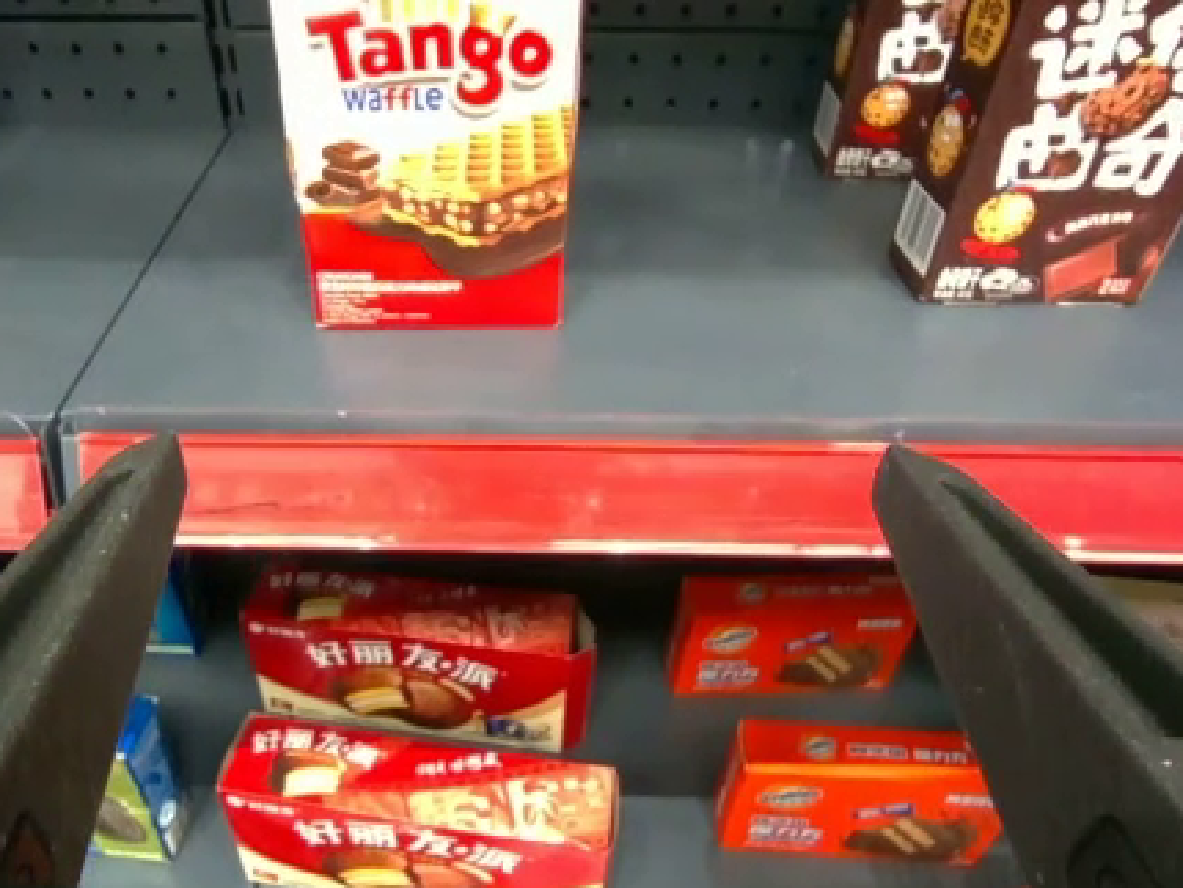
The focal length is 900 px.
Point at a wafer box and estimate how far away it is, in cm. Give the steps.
Pixel: (433, 160)
Edges: (290, 164), (573, 164)
Size in the image = 573 - 290 = 283 px
Actual size ~ 9.1 cm
Distance = focal length * actual size / size in the image = 900 * 9.1 / 283 = 28.9 cm
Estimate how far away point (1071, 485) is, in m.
0.285
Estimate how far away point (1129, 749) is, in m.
0.075
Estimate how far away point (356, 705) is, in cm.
60.8
